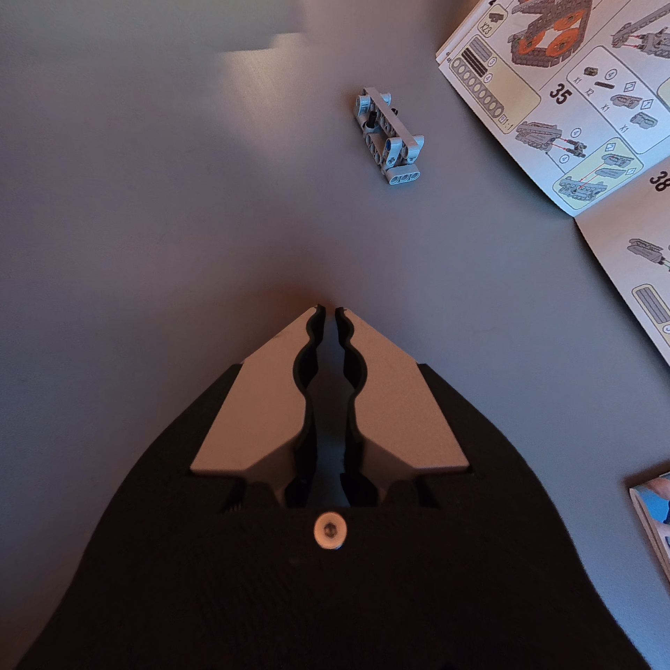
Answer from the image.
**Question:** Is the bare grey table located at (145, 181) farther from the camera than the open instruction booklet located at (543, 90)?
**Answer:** no

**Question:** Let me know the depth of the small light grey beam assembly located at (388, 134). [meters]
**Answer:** 0.185 meters

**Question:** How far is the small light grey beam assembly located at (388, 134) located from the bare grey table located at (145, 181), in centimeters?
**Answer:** 15.2 centimeters

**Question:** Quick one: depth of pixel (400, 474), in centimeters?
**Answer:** 6.5 centimeters

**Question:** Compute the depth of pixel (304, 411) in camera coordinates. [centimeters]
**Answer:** 7.8 centimeters

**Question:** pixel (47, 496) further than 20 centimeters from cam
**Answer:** no

